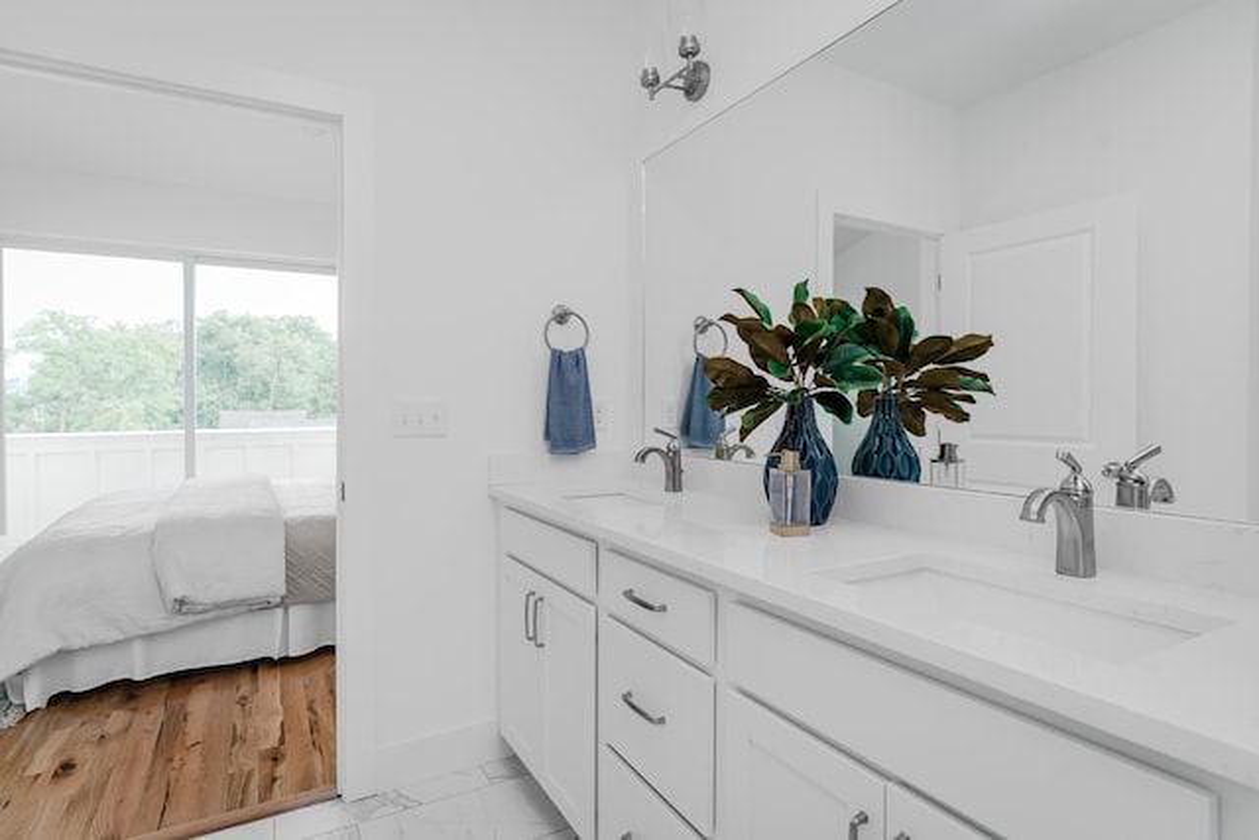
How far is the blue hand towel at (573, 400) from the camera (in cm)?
216.4
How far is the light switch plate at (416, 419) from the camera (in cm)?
199.7
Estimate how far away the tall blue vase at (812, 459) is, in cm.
146.2
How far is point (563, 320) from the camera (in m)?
2.209
